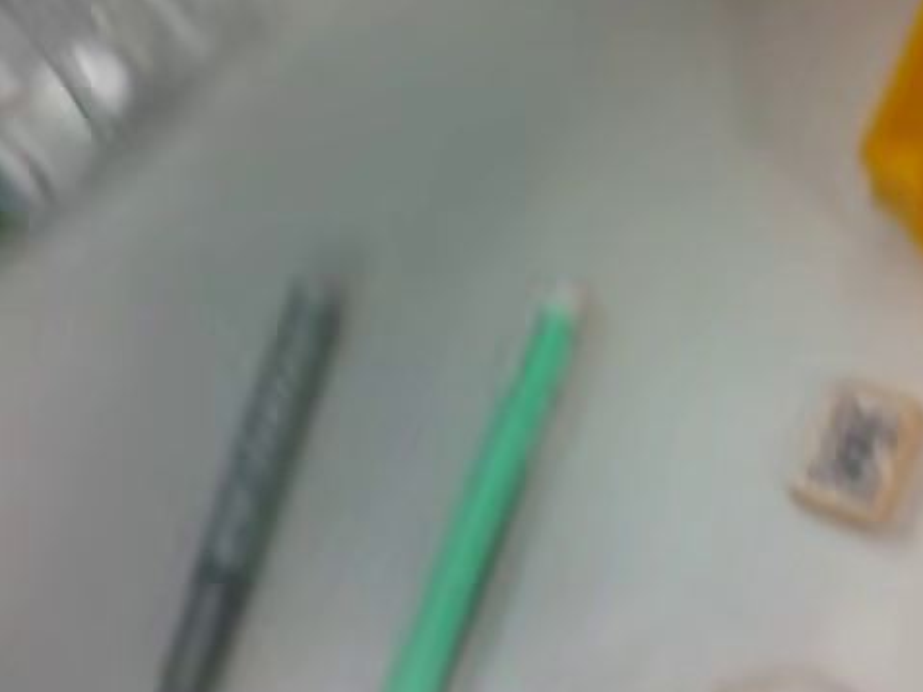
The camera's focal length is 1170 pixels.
How broad is the beige eraser? 0.9 in
Give me the longest visible dimension of the beige eraser. 1.4 in
Could you estimate how far the beige eraser is from the camera? 11.1 in
